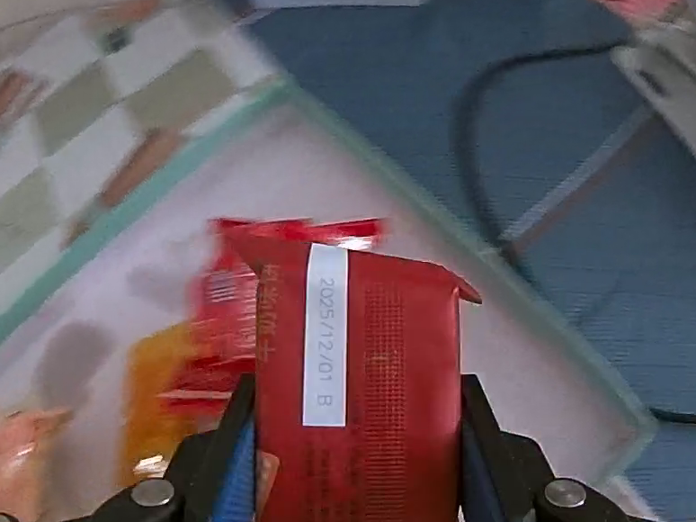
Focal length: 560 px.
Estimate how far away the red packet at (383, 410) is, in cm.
10.5
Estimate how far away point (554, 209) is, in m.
0.25
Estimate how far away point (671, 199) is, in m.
0.24
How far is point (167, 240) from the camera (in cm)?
27.7
